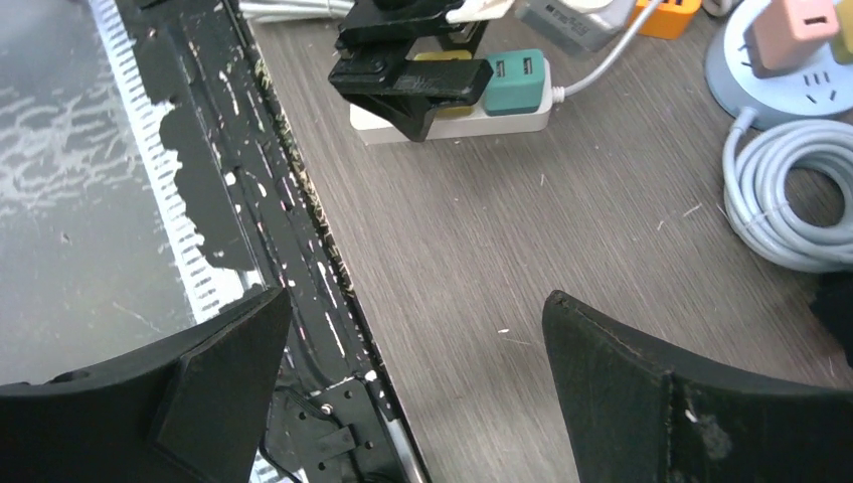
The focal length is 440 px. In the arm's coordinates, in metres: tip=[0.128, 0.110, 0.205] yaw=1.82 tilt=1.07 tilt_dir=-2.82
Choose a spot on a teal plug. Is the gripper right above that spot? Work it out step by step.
Teal plug: pixel (514, 79)
Going straight down, the gripper lands at: (448, 317)
Offset right in the image ≈ 0.051 m
Offset up in the image ≈ 0.151 m
Image right, in the arm's axes = (cos(yaw), sin(yaw)) = (cos(1.82), sin(1.82)) = (-0.247, 0.969)
Image up, in the arm's axes = (-sin(yaw), cos(yaw)) = (-0.969, -0.247)
Move = offset right · image right + offset up · image up = 0.051 · (-0.247, 0.969) + 0.151 · (-0.969, -0.247) = (-0.159, 0.012) m
Target = tip + move = (0.128, 0.110) + (-0.159, 0.012) = (-0.031, 0.122) m
Length of the move = √((-0.159)² + 0.012²) = 0.159 m
Lined up (within 0.02 m)? 0.159 ≥ 0.02, so no
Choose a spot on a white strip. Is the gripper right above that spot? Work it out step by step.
White strip: pixel (484, 121)
Going straight down, the gripper lands at: (448, 317)
Offset right in the image ≈ 0.032 m
Offset up in the image ≈ 0.151 m
Image right, in the arm's axes = (cos(yaw), sin(yaw)) = (cos(1.82), sin(1.82)) = (-0.247, 0.969)
Image up, in the arm's axes = (-sin(yaw), cos(yaw)) = (-0.969, -0.247)
Move = offset right · image right + offset up · image up = 0.032 · (-0.247, 0.969) + 0.151 · (-0.969, -0.247) = (-0.154, -0.006) m
Target = tip + move = (0.128, 0.110) + (-0.154, -0.006) = (-0.026, 0.104) m
Length of the move = √((-0.154)² + (-0.006)²) = 0.154 m
Lined up (within 0.02 m)? 0.154 ≥ 0.02, so no
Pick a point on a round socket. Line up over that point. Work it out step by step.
Round socket: pixel (774, 92)
Going straight down, the gripper lands at: (448, 317)
Offset right in the image ≈ 0.235 m
Offset up in the image ≈ 0.154 m
Image right, in the arm's axes = (cos(yaw), sin(yaw)) = (cos(1.82), sin(1.82)) = (-0.247, 0.969)
Image up, in the arm's axes = (-sin(yaw), cos(yaw)) = (-0.969, -0.247)
Move = offset right · image right + offset up · image up = 0.235 · (-0.247, 0.969) + 0.154 · (-0.969, -0.247) = (-0.207, 0.190) m
Target = tip + move = (0.128, 0.110) + (-0.207, 0.190) = (-0.079, 0.300) m
Length of the move = √((-0.207)² + 0.190²) = 0.281 m
Lined up before moving (within 0.02 m)? 0.281 ≥ 0.02, so no
